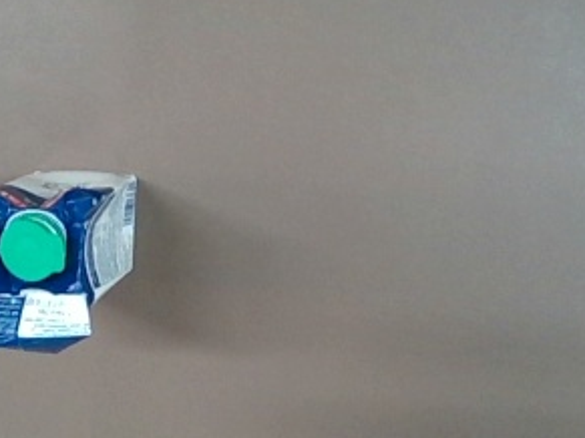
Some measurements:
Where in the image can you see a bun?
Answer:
No bun in this image
Estimate how far from the lens point (579,352) is. Give it in inches. Don't use digits.
Answer:
Twenty-four inches
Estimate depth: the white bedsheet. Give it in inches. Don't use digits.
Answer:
Not in frame
Where along the depth axis is point (43,59), counting from the camera, in inches? Don't use digits.
Answer:
Twenty-one inches
Locate the milk with one point.
Answer:
(45,260)
